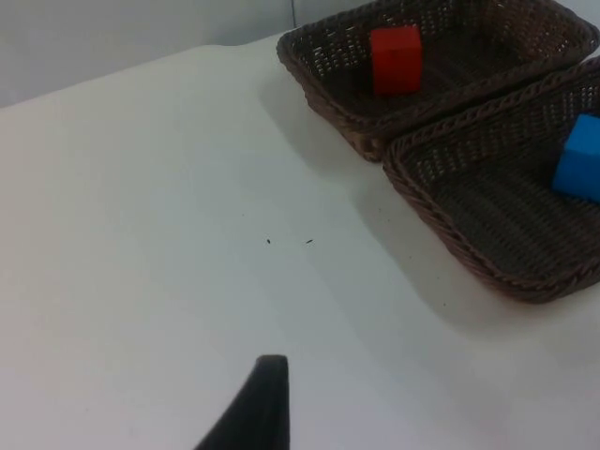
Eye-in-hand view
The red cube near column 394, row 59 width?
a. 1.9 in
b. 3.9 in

a

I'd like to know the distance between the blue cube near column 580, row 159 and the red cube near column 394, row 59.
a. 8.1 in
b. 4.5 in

a

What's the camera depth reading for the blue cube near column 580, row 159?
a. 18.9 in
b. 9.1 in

a

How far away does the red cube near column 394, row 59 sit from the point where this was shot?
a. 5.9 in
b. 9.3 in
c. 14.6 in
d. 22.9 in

d

